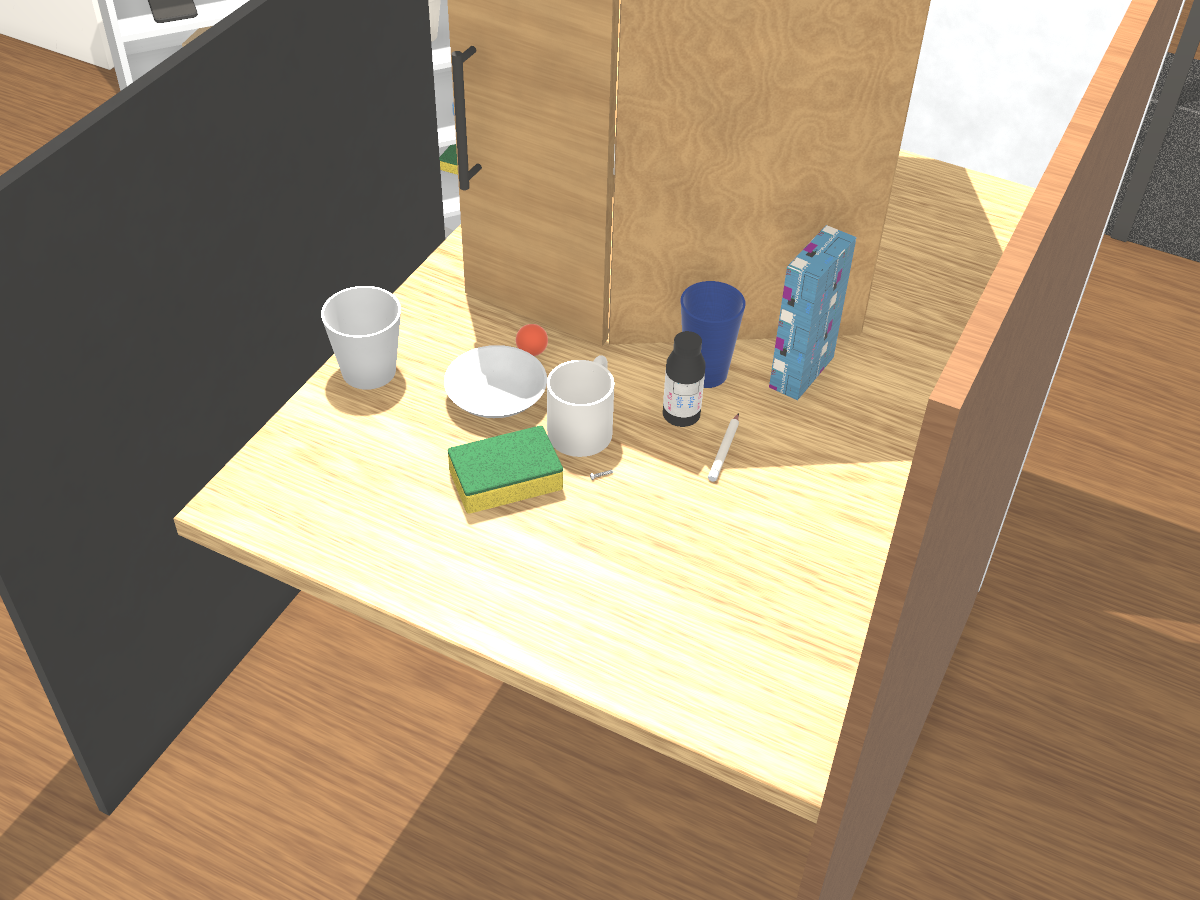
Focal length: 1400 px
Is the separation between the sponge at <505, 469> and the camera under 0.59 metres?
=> no
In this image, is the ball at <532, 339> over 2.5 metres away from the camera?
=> no
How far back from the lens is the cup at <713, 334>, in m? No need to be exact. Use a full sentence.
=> The depth of the cup at <713, 334> is 1.5 metres.
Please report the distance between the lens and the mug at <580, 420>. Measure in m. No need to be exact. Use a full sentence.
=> From the viewpoint of this photo, the mug at <580, 420> is 1.5 metres away.
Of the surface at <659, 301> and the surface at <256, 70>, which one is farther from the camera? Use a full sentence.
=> In terms of distance to the camera, between the surface at <256, 70> and the surface at <659, 301> the larger belongs to the surface at <256, 70>.
